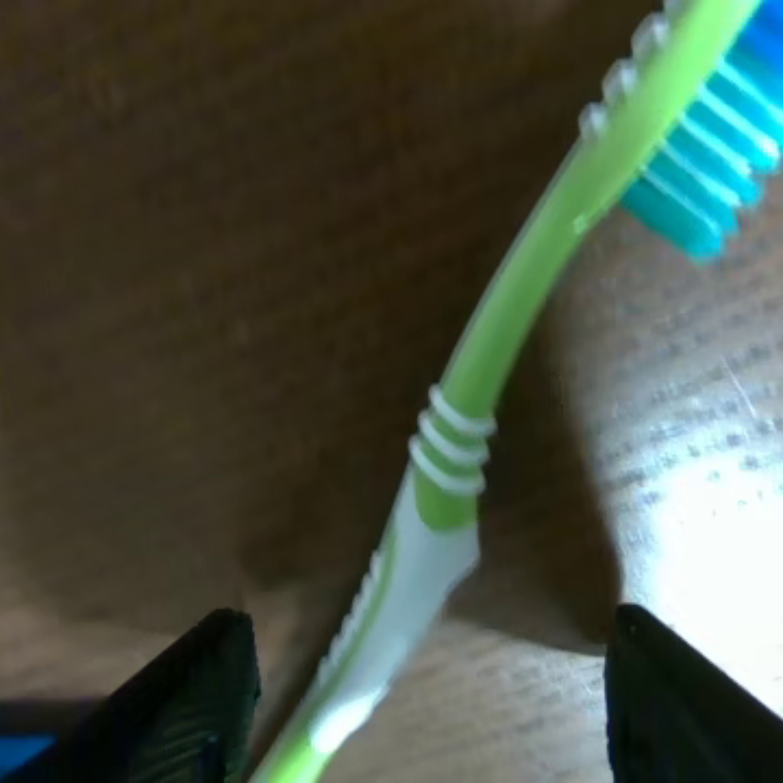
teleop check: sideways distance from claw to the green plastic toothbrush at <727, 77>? right 1.2 inches
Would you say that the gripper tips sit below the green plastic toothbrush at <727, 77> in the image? yes
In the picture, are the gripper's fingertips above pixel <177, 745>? yes
